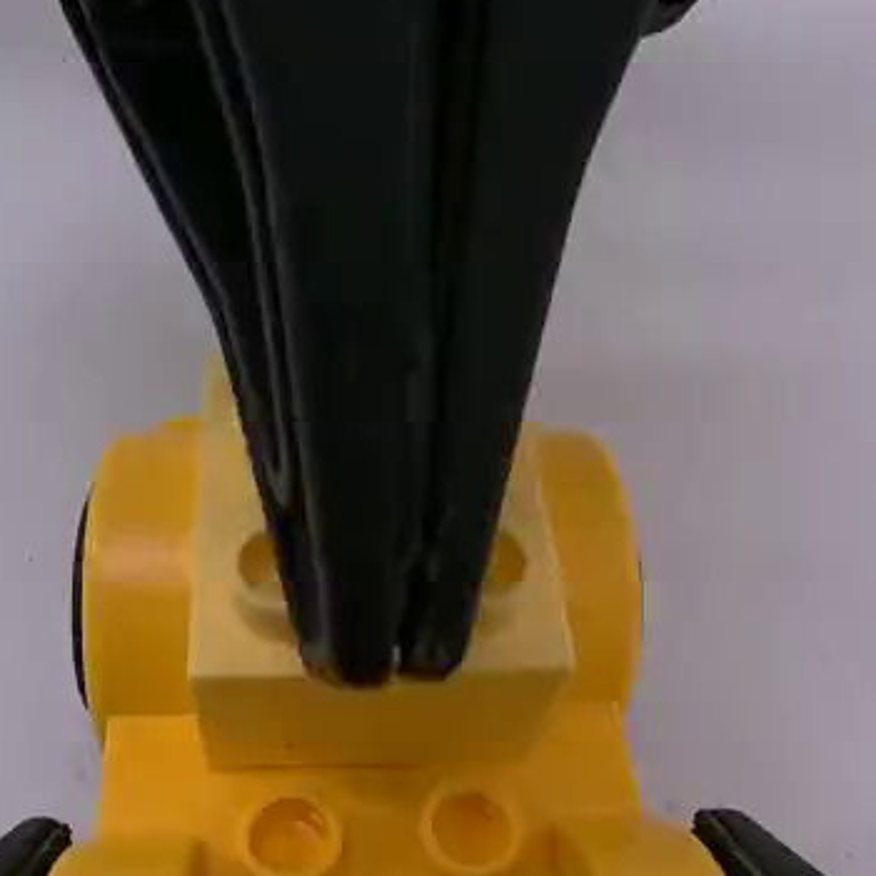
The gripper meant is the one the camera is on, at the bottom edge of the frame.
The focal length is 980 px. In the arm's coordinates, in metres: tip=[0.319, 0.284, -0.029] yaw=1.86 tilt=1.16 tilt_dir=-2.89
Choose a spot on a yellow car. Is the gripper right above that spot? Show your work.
Yellow car: at (383, 842)
Where the gripper would land: (391, 872)
Gap right in the image: about -0.002 m
Gap up in the image: about 0.000 m
Image right, in the arm's axes = (cos(yaw), sin(yaw)) = (cos(1.86), sin(1.86)) = (-0.285, 0.958)
Image up, in the arm's axes = (-sin(yaw), cos(yaw)) = (-0.958, -0.285)
Move = gap right * image right + gap up * image up = -0.002 * (-0.285, 0.958) + 0.000 * (-0.958, -0.285) = (0.001, -0.002) m
New position = tip + move = (0.319, 0.284) + (0.001, -0.002) = (0.320, 0.282) m
Distance to move = sqrt(0.001^2 + (-0.002)^2) = 0.002 m
Lined up (within 0.02 m)? 0.002 < 0.02, so yes
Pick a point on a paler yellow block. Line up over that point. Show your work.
Paler yellow block: at (383, 717)
Where the gripper would land: (391, 872)
Gap right in the image: about -0.002 m
Gap up in the image: about 0.007 m
Image right, in the arm's axes = (cos(yaw), sin(yaw)) = (cos(1.86), sin(1.86)) = (-0.285, 0.958)
Image up, in the arm's axes = (-sin(yaw), cos(yaw)) = (-0.958, -0.285)
Move = gap right * image right + gap up * image up = -0.002 * (-0.285, 0.958) + 0.007 * (-0.958, -0.285) = (-0.006, -0.004) m
New position = tip + move = (0.319, 0.284) + (-0.006, -0.004) = (0.313, 0.280) m
Distance to move = sqrt((-0.006)^2 + (-0.004)^2) = 0.007 m
Lined up to begin with (within 0.02 m)? 0.007 < 0.02, so yes
